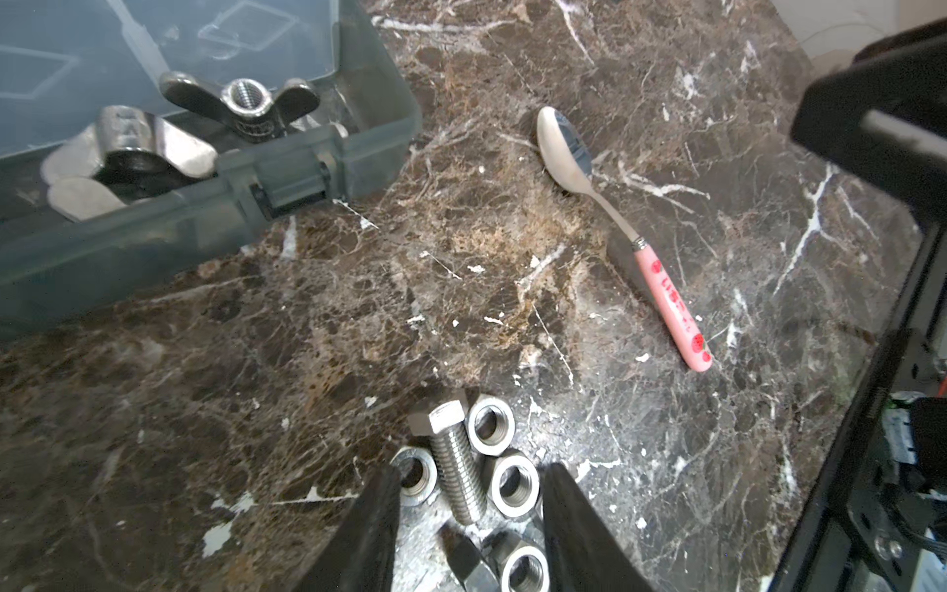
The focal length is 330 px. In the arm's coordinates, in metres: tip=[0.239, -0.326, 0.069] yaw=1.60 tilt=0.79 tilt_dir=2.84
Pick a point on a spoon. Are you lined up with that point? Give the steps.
Spoon: pixel (564, 151)
Where the gripper would land if lowered vertically: (429, 456)
Error right in the picture ≈ 0.073 m
Error up in the picture ≈ 0.151 m
Picture right, in the arm's axes = (cos(yaw), sin(yaw)) = (cos(1.60), sin(1.60)) = (-0.029, 1.000)
Picture up, in the arm's axes = (-sin(yaw), cos(yaw)) = (-1.000, -0.029)
Move = error right * picture right + error up * picture up = 0.073 * (-0.029, 1.000) + 0.151 * (-1.000, -0.029) = (-0.153, 0.069) m
Target = tip + move = (0.239, -0.326) + (-0.153, 0.069) = (0.086, -0.257) m
Length of the move = sqrt((-0.153)^2 + 0.069^2) = 0.168 m
Lined up (within 0.02 m)? 0.168 >= 0.02, so no
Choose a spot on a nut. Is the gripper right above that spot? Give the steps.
Nut: pixel (491, 426)
Where the gripper would land if lowered vertically: (429, 456)
Error right in the picture ≈ 0.031 m
Error up in the picture ≈ 0.010 m
Picture right, in the arm's axes = (cos(yaw), sin(yaw)) = (cos(1.60), sin(1.60)) = (-0.029, 1.000)
Picture up, in the arm's axes = (-sin(yaw), cos(yaw)) = (-1.000, -0.029)
Move = error right * picture right + error up * picture up = 0.031 * (-0.029, 1.000) + 0.010 * (-1.000, -0.029) = (-0.011, 0.031) m
Target = tip + move = (0.239, -0.326) + (-0.011, 0.031) = (0.228, -0.295) m
Length of the move = sqrt((-0.011)^2 + 0.031^2) = 0.033 m
Lined up (within 0.02 m)? 0.033 >= 0.02, so no
